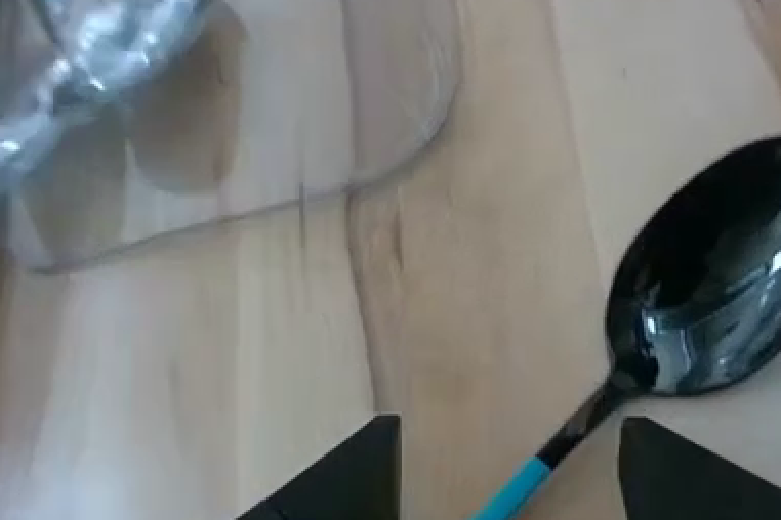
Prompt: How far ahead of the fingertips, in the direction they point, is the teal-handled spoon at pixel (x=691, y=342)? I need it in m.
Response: Approx. 0.016 m.

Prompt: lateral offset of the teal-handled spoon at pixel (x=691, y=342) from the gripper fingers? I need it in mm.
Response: 33 mm right.

